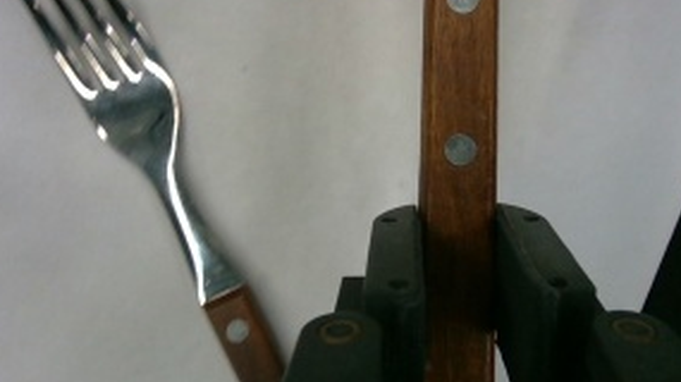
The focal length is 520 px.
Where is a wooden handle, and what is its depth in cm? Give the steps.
Pixel: (459, 5)
Edges: (421, 202), (493, 202)
Apparent size = 493 - 421 = 72 px
Actual size: about 1.2 cm
Distance = focal length * actual size / apparent size = 520 * 1.2 / 72 = 8.7 cm
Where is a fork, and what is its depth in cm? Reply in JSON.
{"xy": [106, 53], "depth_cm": 14.5}
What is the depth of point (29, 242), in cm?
14.3
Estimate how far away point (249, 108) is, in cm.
15.1
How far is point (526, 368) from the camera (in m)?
0.07
